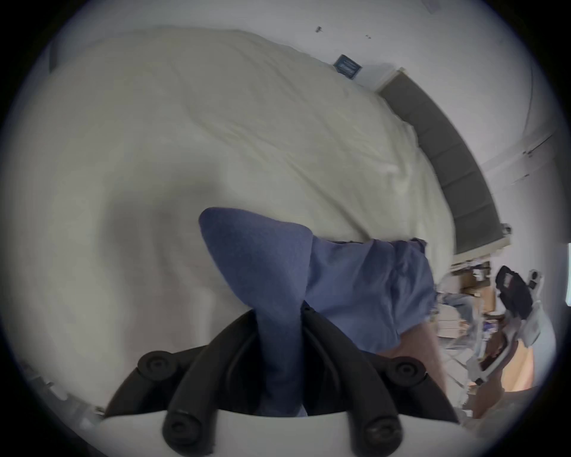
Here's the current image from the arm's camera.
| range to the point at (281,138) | 0.215m |
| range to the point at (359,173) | 0.286m |
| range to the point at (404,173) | 0.408m |
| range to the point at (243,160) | 0.178m |
